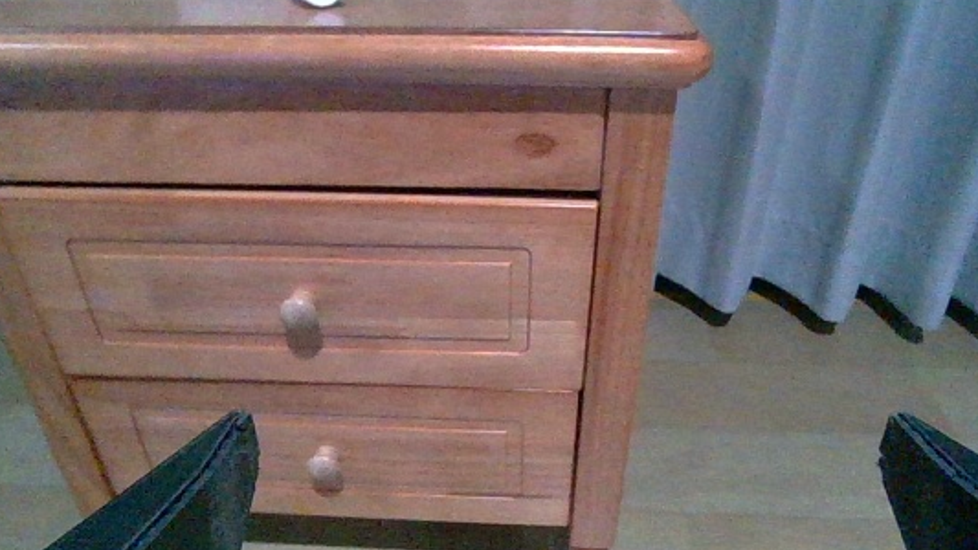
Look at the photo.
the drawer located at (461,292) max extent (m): 0.377
